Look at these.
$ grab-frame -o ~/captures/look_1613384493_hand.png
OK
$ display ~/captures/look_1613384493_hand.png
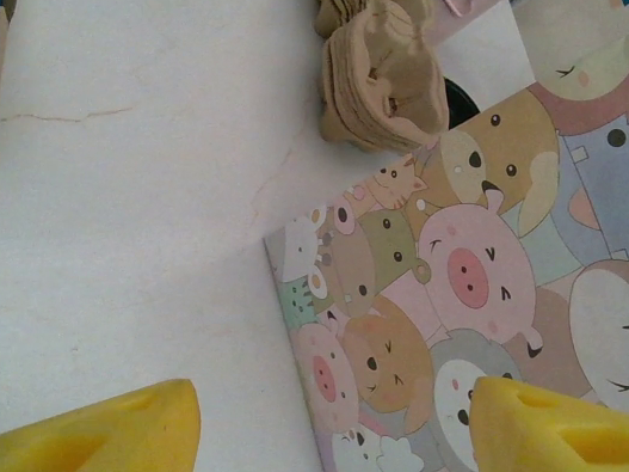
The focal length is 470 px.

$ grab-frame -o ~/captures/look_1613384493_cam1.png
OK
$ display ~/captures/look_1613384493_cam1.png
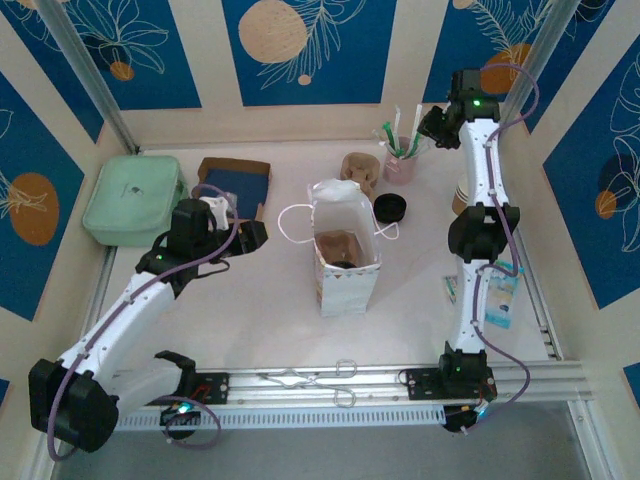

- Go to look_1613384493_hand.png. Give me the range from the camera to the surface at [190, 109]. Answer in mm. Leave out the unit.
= 327
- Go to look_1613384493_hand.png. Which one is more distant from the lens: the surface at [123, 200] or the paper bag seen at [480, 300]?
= surface at [123, 200]
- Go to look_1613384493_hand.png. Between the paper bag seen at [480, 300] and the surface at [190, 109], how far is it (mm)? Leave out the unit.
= 234
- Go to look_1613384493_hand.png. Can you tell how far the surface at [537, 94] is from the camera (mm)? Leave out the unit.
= 169
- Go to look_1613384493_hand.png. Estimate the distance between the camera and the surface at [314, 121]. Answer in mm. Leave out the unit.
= 397
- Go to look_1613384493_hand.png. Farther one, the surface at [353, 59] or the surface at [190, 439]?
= surface at [353, 59]
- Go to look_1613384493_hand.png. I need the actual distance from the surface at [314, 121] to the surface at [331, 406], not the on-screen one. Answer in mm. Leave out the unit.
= 229
